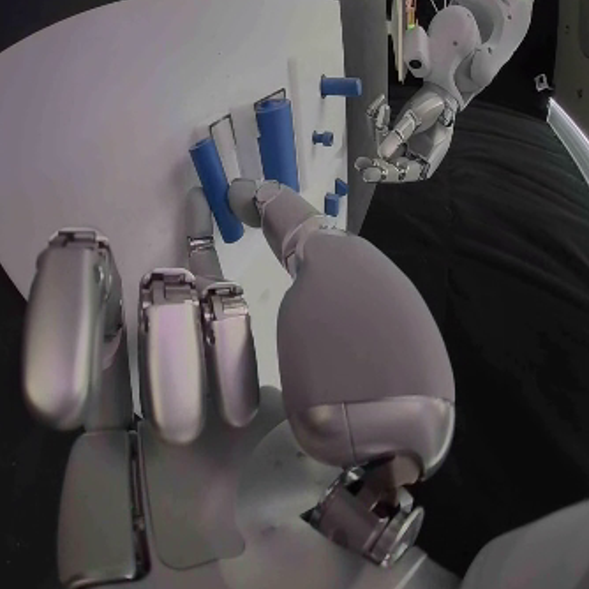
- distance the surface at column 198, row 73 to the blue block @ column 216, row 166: 50 mm.
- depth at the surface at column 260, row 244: 203 mm.
